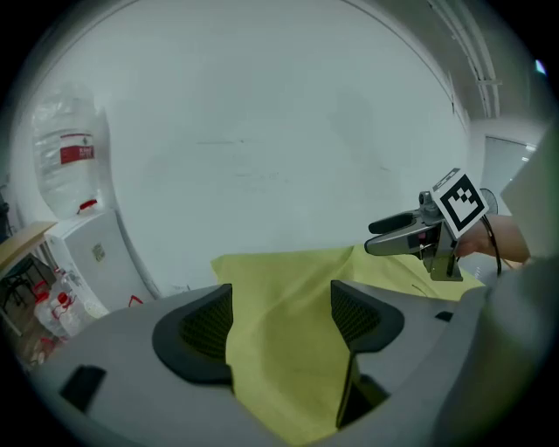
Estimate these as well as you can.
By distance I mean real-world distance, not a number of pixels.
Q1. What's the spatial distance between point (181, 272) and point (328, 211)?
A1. approximately 0.749 m

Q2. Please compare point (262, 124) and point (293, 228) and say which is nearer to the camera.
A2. point (262, 124)

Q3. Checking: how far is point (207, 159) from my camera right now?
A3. approximately 0.387 m

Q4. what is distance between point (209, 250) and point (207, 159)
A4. approximately 0.358 m

